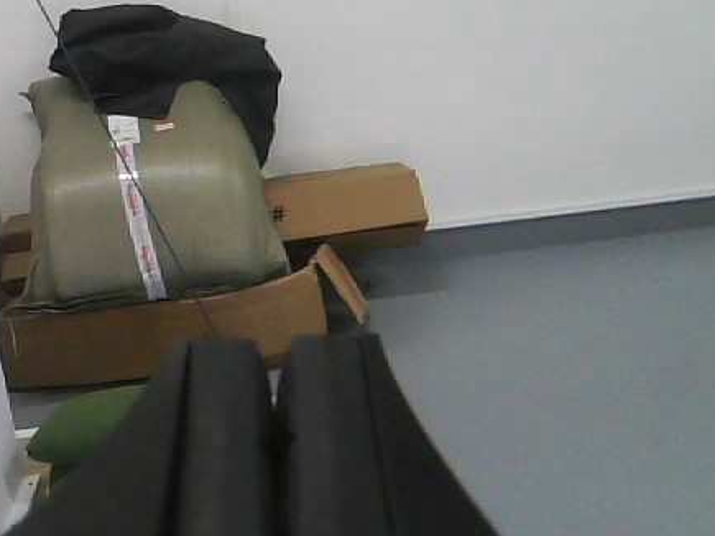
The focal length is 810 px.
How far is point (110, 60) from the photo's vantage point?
1896mm

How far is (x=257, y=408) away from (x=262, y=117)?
207.8cm

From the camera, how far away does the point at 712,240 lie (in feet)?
8.327

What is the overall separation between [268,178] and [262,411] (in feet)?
7.385

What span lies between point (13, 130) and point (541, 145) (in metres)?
1.550

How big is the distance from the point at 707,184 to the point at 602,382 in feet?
3.439

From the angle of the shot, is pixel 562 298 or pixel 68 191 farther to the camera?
pixel 562 298

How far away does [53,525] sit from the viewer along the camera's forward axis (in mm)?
79

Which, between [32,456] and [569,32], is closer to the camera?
[32,456]

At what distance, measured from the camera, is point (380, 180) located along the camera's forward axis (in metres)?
2.203

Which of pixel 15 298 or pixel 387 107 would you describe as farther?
pixel 387 107

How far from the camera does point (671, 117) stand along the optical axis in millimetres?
2507

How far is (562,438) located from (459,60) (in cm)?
114.9

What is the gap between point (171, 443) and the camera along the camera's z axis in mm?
94

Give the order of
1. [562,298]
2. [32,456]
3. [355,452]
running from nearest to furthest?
[355,452] < [32,456] < [562,298]

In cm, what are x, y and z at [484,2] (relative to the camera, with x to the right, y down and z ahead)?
(36.0, -75.4, 230.0)

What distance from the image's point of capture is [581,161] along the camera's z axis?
8.262 ft

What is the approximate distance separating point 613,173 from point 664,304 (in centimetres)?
53.3

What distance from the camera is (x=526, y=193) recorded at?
2.531 metres

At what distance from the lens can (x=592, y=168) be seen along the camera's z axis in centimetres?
253.1

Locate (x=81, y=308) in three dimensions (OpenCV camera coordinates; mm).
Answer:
(-631, 94, 1830)

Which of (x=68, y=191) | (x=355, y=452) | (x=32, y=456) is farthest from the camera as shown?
(x=68, y=191)

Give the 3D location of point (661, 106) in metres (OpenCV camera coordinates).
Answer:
(0.893, -0.484, 2.489)
